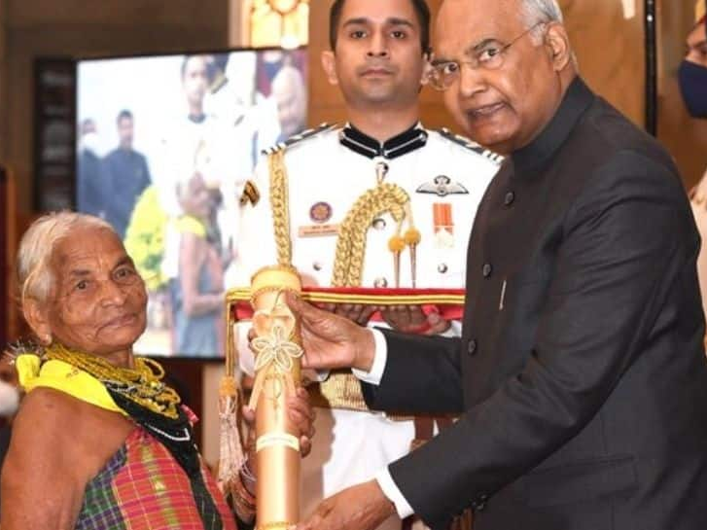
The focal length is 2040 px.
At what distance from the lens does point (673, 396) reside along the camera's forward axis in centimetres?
355

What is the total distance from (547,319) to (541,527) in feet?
1.22

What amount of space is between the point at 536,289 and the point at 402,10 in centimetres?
187

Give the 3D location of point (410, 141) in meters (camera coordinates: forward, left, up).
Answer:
(5.39, -0.15, 0.33)

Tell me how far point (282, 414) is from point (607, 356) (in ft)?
2.07

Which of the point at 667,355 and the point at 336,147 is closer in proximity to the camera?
the point at 667,355

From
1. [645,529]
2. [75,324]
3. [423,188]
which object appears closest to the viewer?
[645,529]

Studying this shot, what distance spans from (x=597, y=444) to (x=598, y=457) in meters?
0.02

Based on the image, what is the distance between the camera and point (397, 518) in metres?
5.02

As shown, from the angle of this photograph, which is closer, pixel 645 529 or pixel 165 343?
pixel 645 529

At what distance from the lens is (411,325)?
495cm

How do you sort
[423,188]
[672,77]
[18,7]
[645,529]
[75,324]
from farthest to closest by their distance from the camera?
[18,7], [672,77], [423,188], [75,324], [645,529]

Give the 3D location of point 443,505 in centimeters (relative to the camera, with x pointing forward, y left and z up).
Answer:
(360, -16, -42)

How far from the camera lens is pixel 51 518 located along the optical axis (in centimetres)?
399

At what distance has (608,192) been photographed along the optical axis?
140 inches

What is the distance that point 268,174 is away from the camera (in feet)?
17.7

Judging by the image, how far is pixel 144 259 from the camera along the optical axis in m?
10.5

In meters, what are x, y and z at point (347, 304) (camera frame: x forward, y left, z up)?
(4.91, 0.01, -0.10)

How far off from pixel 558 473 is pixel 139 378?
1075 millimetres

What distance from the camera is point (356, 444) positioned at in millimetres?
5203

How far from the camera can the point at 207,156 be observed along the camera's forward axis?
34.0 ft

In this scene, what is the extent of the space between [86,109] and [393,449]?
6.08m

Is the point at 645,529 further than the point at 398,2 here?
No
